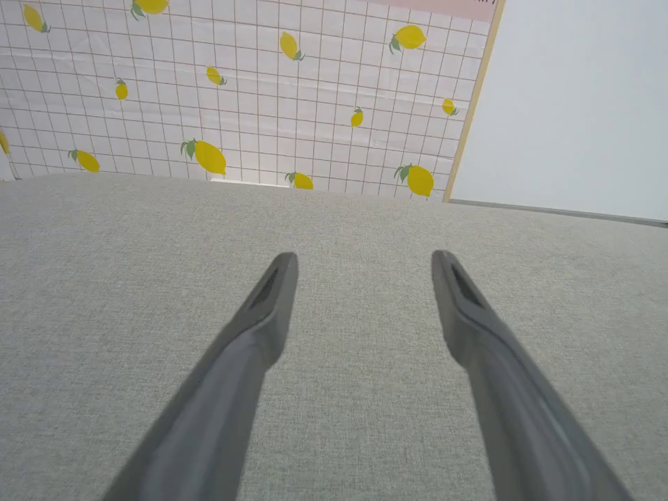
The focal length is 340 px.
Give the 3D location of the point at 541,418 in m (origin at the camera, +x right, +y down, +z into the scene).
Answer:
(0.035, 0.028, 0.056)

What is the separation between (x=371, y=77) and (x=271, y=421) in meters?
0.833

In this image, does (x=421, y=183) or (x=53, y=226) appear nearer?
(x=53, y=226)

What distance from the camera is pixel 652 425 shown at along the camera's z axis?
0.206 meters

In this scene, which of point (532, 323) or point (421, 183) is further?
point (421, 183)

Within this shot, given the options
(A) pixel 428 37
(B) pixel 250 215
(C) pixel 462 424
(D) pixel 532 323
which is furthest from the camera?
(A) pixel 428 37

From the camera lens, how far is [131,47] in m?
0.794

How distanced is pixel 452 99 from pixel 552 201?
0.642 metres

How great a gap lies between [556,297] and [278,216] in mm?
286

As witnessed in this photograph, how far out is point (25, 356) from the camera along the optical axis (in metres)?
0.212

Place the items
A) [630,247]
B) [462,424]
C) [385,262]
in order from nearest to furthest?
[462,424], [385,262], [630,247]

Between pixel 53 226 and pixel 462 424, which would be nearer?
pixel 462 424

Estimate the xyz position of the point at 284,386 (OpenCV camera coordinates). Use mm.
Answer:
(-29, 82, 209)

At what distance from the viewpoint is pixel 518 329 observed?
26.1 centimetres

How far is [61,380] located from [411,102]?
87.5 centimetres

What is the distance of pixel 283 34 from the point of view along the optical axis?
0.775 meters

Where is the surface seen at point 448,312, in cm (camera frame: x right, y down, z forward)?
(3.0, 1.6, 8.8)

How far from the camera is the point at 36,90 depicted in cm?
85.3

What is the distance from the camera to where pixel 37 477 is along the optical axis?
0.537 ft

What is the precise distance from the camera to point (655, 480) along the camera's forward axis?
0.181 meters

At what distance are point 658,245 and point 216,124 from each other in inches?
37.29

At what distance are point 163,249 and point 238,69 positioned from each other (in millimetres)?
680

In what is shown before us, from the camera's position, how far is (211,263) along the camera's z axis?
29.5cm
